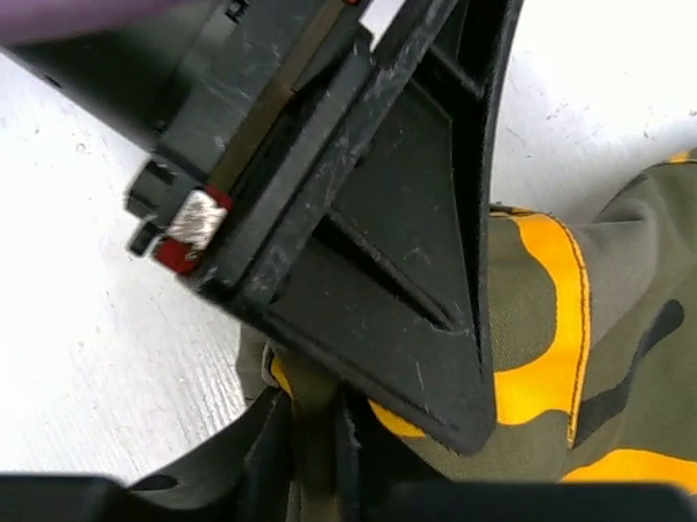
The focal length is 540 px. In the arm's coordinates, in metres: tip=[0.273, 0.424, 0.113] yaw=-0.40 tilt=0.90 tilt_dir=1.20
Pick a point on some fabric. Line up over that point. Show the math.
Fabric: pixel (632, 341)
Spot straight below the gripper: (315, 388)
Gap right in the picture ≈ 0.104 m
Gap up in the picture ≈ 0.014 m
Picture right, in the arm's axes = (cos(yaw), sin(yaw)) = (cos(-0.40), sin(-0.40)) = (0.921, -0.389)
Picture up, in the arm's axes = (-sin(yaw), cos(yaw)) = (0.389, 0.921)
Move = gap right × picture right + gap up × picture up = 0.104 × (0.921, -0.389) + 0.014 × (0.389, 0.921) = (0.101, -0.028) m
New position = tip + move = (0.273, 0.424) + (0.101, -0.028) = (0.374, 0.396) m
Distance to move = √(0.101² + (-0.028)²) = 0.105 m
Lined up before the move (within 0.02 m)? 0.105 ≥ 0.02, so no
